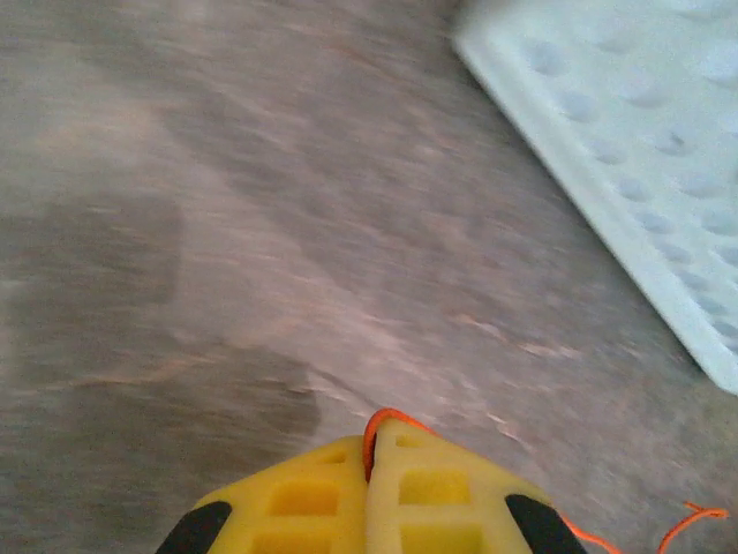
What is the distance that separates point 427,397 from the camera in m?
0.121

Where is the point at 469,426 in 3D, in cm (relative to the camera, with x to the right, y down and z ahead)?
(3.0, 4.2, 12.9)

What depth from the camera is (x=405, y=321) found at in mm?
116

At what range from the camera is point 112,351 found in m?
0.084

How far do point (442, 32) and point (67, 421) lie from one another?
122 mm

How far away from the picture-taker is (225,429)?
0.095 meters

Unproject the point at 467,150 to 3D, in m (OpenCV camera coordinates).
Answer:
(0.028, -0.035, 0.124)

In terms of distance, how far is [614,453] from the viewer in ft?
0.541

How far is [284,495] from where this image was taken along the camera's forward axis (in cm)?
6.6

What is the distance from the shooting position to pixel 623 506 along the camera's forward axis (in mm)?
169

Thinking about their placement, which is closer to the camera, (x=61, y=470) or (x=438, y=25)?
(x=61, y=470)

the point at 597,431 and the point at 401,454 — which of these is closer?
the point at 401,454

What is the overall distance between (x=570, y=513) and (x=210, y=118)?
0.164m

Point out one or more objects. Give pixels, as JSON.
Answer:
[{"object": "red-orange wire", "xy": [370, 439]}]

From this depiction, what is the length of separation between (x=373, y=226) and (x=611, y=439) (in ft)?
0.410

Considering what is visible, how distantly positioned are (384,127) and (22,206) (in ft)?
0.249

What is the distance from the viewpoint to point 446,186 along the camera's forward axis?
0.121 meters

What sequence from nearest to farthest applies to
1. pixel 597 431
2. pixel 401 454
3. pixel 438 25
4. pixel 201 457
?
pixel 401 454 < pixel 201 457 < pixel 438 25 < pixel 597 431
